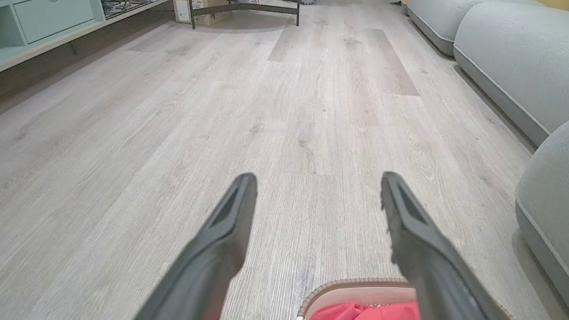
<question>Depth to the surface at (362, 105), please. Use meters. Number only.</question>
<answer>1.266</answer>
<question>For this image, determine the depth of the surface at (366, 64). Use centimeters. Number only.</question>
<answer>168.5</answer>
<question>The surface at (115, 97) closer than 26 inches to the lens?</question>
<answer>No</answer>
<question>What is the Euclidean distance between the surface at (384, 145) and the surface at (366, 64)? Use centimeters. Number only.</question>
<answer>81.8</answer>
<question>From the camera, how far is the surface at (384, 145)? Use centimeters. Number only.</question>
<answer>103.1</answer>
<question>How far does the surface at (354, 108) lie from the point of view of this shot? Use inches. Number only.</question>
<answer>49.1</answer>
